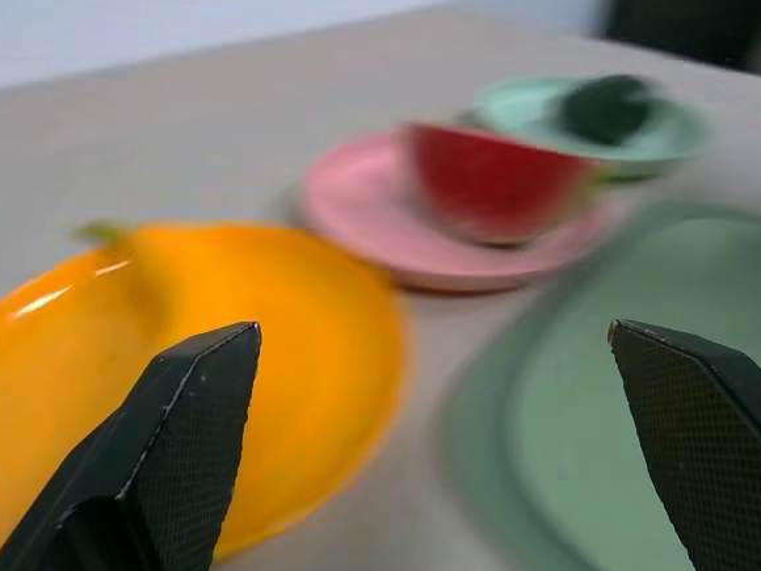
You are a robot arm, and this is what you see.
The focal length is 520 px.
- Is the breadth of the avocado @ <606, 108> smaller than 40mm? Yes or no?
- No
- Compute the real length of the avocado @ <606, 108>. Measure in mm. Roughly is fine.
- 78mm
- So how far away from us is the avocado @ <606, 108> in this picture? Measure in mm. Roughly is fine.
- 428mm
